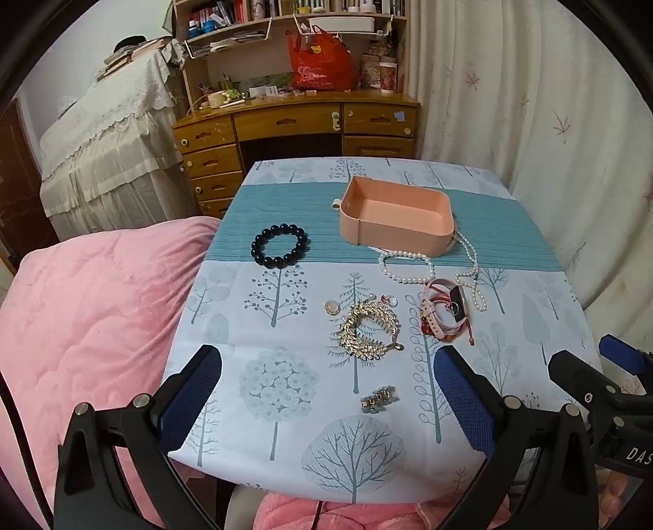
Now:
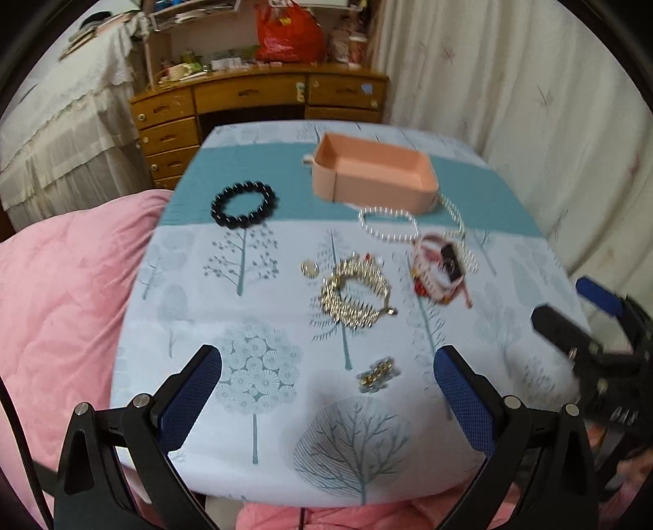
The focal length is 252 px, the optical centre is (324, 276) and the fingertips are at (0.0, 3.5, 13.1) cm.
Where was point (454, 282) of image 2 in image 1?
[458, 323]
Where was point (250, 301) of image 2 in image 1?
[281, 332]
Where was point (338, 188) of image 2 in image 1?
[362, 232]
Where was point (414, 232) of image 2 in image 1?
[428, 274]
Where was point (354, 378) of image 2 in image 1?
[359, 401]
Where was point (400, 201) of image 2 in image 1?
[417, 244]
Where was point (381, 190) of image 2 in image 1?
[401, 235]
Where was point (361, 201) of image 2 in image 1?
[383, 245]
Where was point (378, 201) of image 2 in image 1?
[398, 245]
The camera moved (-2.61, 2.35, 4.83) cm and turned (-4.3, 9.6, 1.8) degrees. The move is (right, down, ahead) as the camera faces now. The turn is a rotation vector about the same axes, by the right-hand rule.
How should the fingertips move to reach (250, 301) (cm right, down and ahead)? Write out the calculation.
In image 1: (281, 332)
Lens distortion: too large to triangulate
Depth by eye ~ 23.8 cm
Right of the camera ~ -7.3 cm
Down from the camera ~ 2.4 cm
From the fingertips = (right, down, depth) - fingertips = (-7.3, 2.4, 23.8) - (0.0, 3.5, 13.1) = (-7.3, -1.1, 10.7) cm
Between the fingers? no
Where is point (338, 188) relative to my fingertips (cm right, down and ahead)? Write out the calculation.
In image 1: (362, 232)
Lens distortion: too large to triangulate
Depth by eye ~ 31.1 cm
Right of the camera ~ 1.7 cm
Down from the camera ~ -11.5 cm
From the fingertips = (right, down, depth) - fingertips = (1.7, -11.5, 31.1) - (0.0, 3.5, 13.1) = (1.7, -15.0, 18.0) cm
Between the fingers? no
